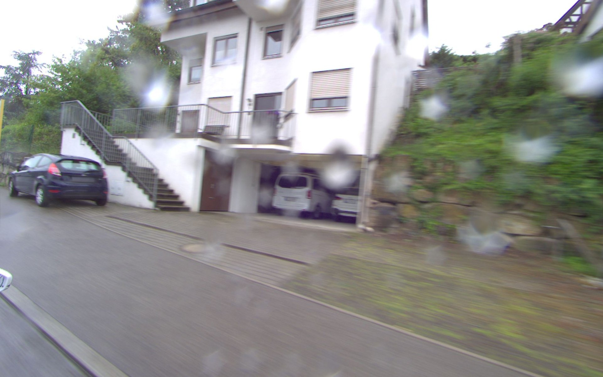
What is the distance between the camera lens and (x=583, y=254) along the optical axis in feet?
23.0

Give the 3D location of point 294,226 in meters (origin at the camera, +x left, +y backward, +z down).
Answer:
(0.27, -10.12, 0.91)

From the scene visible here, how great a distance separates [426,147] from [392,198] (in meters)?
2.32

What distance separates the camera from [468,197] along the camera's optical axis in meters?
8.46

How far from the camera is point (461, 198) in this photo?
28.1 feet

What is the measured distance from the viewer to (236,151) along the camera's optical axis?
464 inches

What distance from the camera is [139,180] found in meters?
10.4

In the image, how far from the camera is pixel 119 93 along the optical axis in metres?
16.3

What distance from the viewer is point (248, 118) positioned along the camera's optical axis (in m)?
13.4

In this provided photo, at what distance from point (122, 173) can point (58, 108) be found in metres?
7.43

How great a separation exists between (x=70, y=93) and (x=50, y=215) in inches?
412

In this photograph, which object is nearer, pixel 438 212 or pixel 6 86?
pixel 438 212

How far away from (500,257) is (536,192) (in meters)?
1.76

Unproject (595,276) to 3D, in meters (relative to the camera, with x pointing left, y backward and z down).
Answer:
(-5.87, -6.22, 1.54)

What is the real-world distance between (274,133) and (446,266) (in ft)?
24.1

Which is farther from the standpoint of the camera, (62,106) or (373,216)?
(62,106)

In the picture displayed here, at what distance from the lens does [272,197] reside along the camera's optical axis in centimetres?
1585

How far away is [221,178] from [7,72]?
48.1 metres

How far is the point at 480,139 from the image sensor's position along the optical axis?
9.35 m

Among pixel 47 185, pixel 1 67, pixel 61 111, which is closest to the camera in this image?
pixel 47 185

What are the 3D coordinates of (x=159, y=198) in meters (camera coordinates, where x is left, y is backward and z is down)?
(4.75, -10.26, 0.04)

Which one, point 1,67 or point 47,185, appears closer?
point 47,185

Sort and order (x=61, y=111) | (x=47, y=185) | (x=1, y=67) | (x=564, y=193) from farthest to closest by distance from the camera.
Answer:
1. (x=1, y=67)
2. (x=61, y=111)
3. (x=47, y=185)
4. (x=564, y=193)
